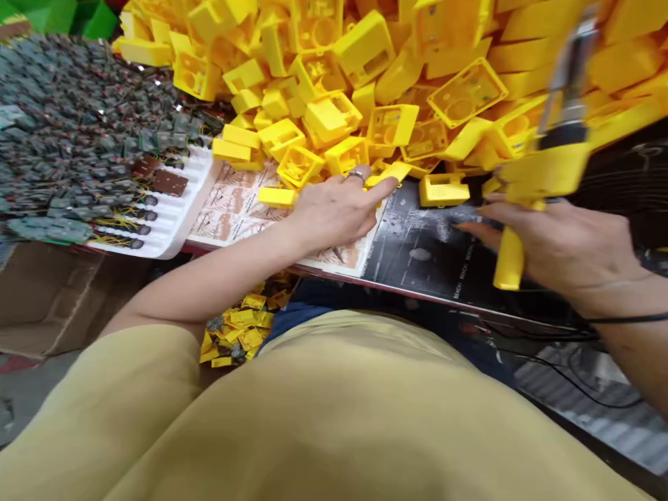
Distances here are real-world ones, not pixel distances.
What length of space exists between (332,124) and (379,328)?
1.095ft

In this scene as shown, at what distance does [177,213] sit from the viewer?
0.265 meters

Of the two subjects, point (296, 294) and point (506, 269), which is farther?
point (296, 294)

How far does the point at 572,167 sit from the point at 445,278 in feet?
0.523

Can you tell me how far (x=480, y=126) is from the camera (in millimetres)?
223

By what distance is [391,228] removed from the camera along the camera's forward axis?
0.281 metres

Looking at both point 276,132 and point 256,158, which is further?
point 256,158

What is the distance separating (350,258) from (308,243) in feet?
0.262

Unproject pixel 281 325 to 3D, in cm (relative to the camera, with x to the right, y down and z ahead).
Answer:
(-10.3, 19.2, 41.4)

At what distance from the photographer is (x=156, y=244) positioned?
26.4cm

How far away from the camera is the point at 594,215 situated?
18.0cm

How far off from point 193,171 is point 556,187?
1.197 feet

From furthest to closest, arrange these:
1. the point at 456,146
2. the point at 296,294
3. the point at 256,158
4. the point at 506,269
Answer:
1. the point at 296,294
2. the point at 256,158
3. the point at 456,146
4. the point at 506,269

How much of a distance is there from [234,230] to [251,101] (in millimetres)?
197

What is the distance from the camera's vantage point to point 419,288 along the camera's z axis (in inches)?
10.48

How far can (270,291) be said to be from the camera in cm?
53.2

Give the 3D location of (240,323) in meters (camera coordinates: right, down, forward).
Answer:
(-0.193, 0.199, 0.431)

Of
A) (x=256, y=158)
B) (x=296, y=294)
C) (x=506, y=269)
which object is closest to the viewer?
(x=506, y=269)

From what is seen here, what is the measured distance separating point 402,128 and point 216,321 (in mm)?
505

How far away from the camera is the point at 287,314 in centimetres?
40.8

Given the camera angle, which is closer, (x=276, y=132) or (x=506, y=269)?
(x=506, y=269)

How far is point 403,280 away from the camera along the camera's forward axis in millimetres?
268

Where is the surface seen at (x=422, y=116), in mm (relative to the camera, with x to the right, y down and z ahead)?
(93, -191, 254)
